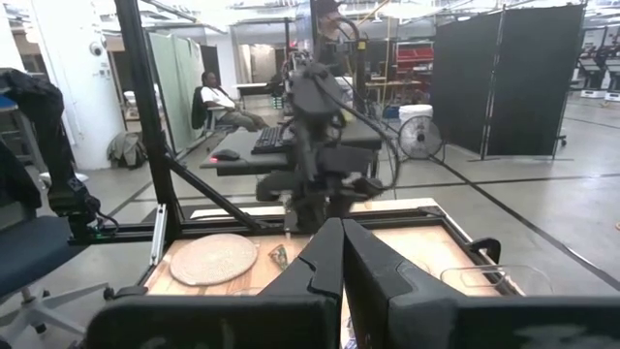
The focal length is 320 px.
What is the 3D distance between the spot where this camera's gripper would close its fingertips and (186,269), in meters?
0.654

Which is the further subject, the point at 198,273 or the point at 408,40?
the point at 408,40

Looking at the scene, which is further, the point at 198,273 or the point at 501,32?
the point at 501,32

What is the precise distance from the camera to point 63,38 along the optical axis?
353.3cm

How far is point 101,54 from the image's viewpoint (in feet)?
12.641

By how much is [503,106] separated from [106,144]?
4.904 m

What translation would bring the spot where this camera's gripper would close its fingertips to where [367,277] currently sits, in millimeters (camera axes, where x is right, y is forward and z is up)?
(2, -37, -5)

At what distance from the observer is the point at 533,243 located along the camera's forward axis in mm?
2170

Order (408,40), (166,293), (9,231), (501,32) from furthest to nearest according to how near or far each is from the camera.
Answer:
(408,40)
(501,32)
(9,231)
(166,293)

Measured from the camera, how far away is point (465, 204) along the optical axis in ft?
9.157

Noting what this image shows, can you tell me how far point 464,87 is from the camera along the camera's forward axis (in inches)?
152.71

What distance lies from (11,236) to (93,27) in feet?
11.445

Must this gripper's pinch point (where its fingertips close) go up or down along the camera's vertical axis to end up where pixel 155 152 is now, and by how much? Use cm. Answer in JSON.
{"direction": "up", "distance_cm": 7.3}

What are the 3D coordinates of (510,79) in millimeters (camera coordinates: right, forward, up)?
(2190, 3416, 1064)

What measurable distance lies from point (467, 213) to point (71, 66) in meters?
4.524

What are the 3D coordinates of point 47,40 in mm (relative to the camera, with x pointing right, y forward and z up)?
(-2944, 3477, 1518)

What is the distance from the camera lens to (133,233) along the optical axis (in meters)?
0.805

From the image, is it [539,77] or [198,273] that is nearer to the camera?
[198,273]

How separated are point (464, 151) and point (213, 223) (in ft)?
12.884

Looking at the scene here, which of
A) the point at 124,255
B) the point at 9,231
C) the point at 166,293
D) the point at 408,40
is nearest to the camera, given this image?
the point at 166,293

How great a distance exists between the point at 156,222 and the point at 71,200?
21.1 cm

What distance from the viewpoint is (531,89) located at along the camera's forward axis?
11.160 ft

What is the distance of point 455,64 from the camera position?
3.987 meters

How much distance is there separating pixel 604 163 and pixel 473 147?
1343mm

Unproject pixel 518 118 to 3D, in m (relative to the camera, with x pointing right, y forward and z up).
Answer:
(2.375, 3.550, 0.652)

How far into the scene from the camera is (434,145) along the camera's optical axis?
396.1cm

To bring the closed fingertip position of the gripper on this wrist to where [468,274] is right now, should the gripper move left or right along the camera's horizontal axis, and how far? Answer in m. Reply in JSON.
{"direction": "right", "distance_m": 0.294}
